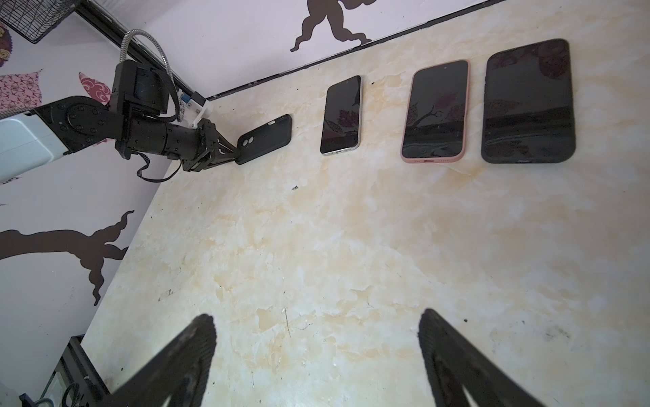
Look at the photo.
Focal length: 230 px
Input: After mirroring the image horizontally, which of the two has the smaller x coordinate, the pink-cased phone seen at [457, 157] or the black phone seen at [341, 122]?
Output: the pink-cased phone
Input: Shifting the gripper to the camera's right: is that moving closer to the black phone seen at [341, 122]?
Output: yes
